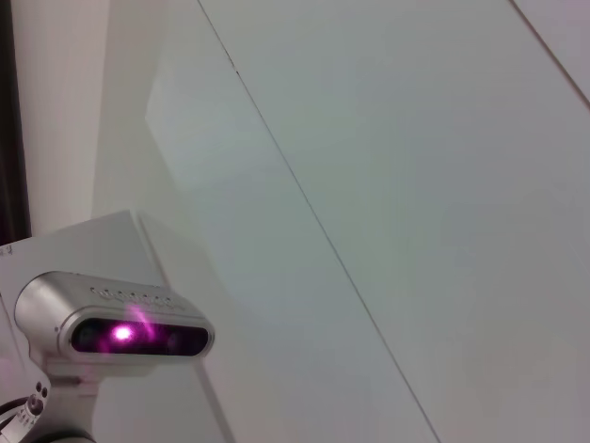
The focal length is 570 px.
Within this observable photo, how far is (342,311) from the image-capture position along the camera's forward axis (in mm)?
728

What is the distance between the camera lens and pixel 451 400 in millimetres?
599

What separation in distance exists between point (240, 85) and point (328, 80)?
0.198 meters

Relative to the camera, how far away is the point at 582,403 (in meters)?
0.471

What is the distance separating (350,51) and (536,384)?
36.4 cm

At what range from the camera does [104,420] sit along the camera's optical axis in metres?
1.310

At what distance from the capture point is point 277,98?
72.0cm

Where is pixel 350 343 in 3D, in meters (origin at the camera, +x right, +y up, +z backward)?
(0.071, -0.157, -0.730)

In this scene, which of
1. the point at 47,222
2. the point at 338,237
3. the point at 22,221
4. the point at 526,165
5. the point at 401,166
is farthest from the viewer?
the point at 22,221

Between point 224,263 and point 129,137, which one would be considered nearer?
point 224,263

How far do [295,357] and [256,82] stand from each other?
41.2 centimetres

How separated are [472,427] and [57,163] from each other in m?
1.917

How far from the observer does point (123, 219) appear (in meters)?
1.512

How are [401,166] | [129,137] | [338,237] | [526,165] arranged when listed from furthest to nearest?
1. [129,137]
2. [338,237]
3. [401,166]
4. [526,165]

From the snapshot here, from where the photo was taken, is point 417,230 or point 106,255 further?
point 106,255

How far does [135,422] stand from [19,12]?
58.83 inches

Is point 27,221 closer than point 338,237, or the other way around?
point 338,237

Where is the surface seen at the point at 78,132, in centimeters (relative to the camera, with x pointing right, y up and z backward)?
(-65.0, 26.9, -173.5)

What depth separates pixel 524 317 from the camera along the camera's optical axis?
0.495 metres

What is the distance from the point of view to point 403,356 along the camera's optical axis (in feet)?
2.124

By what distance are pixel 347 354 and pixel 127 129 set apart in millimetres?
833

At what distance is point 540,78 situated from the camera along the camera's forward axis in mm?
427

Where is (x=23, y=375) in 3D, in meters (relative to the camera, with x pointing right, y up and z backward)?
(-0.624, -0.355, -1.327)
